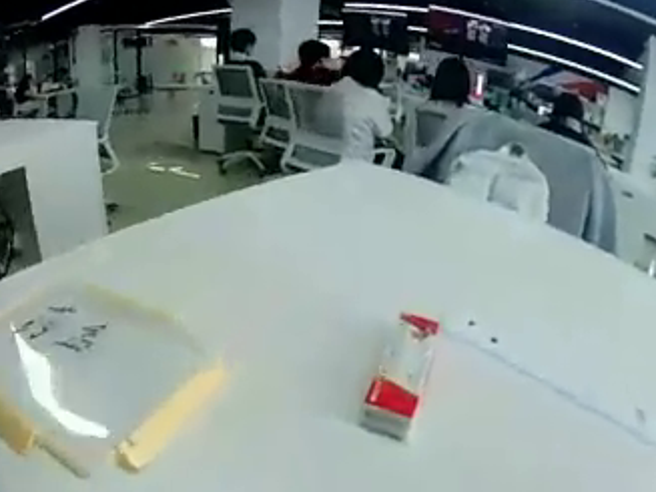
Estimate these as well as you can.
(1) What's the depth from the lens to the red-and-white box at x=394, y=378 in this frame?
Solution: 31.7 cm from the camera.
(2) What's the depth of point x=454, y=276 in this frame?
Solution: 55.6 cm from the camera.
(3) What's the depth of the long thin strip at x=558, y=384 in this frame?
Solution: 37.7 cm from the camera.
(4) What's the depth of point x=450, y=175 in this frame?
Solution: 104.8 cm from the camera.
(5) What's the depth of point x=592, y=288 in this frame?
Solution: 61.6 cm from the camera.
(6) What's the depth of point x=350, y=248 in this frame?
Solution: 58.7 cm from the camera.
